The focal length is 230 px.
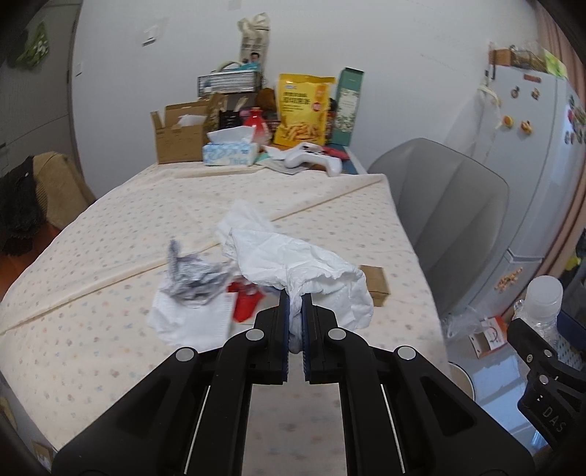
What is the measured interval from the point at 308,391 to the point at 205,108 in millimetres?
676

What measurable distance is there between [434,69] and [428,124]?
30.5 cm

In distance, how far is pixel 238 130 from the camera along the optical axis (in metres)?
0.546

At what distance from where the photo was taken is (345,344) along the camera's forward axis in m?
0.070

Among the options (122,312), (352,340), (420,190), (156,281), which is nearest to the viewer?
(352,340)

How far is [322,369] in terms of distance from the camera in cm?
6.4

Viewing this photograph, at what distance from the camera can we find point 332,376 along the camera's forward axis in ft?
0.211

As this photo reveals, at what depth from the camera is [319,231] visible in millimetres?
371

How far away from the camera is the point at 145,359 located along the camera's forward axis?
165 millimetres

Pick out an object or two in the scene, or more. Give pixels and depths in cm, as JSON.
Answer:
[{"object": "white face mask", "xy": [190, 319], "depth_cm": 20.4}, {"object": "cardboard box", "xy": [175, 136], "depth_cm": 54.9}, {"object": "small brown box", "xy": [375, 286], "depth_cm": 24.4}, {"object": "floral tablecloth", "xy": [110, 227], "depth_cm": 32.2}, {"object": "crumpled white tissue", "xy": [293, 260], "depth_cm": 13.7}]

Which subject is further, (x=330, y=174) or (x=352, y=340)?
(x=330, y=174)

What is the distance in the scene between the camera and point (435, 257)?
54.7cm

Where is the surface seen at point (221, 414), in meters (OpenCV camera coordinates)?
(-0.018, 0.044, 0.040)

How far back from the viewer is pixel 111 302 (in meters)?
0.206

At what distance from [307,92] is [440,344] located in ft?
2.661

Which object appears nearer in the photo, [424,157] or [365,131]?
[424,157]

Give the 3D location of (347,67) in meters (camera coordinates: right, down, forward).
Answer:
(0.225, -0.688, 0.724)

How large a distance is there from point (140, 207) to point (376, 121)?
99.2cm
